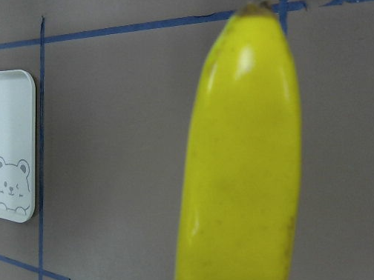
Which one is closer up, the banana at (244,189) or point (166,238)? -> The banana at (244,189)
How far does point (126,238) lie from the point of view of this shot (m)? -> 0.500 m
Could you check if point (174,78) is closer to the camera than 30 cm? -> Nope
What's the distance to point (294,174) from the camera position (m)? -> 0.109 m
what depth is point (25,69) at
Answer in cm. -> 60.4 cm
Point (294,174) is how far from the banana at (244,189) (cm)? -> 1.7 cm
